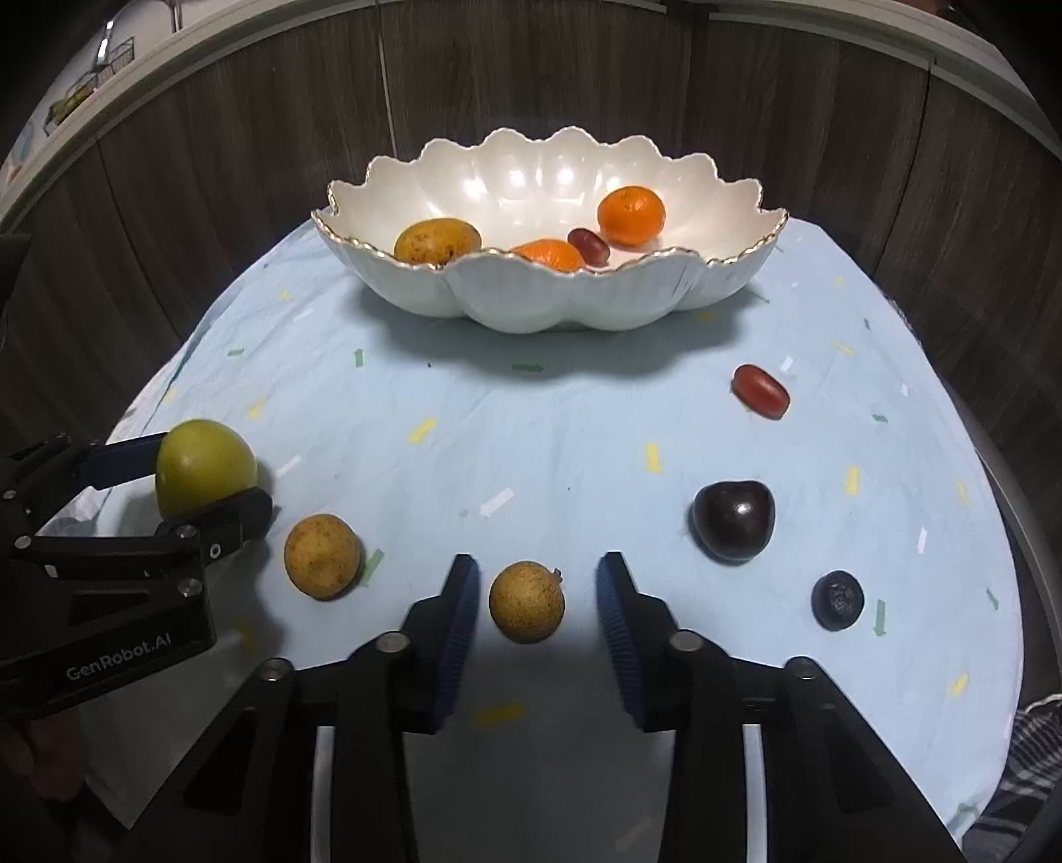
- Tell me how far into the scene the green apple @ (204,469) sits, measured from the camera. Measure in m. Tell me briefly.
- The green apple @ (204,469) has a depth from the camera of 0.109 metres.
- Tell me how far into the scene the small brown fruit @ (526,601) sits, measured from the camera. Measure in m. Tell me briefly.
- The small brown fruit @ (526,601) has a depth from the camera of 0.106 metres.
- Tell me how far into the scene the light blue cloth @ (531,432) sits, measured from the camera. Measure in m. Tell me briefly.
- The light blue cloth @ (531,432) has a depth from the camera of 0.164 metres.
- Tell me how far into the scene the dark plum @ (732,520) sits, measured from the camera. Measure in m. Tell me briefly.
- The dark plum @ (732,520) has a depth from the camera of 0.119 metres.
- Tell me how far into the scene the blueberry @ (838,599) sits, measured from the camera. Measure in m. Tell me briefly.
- The blueberry @ (838,599) has a depth from the camera of 0.106 metres.
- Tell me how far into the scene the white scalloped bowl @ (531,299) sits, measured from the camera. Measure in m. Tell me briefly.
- The white scalloped bowl @ (531,299) has a depth from the camera of 0.142 metres.
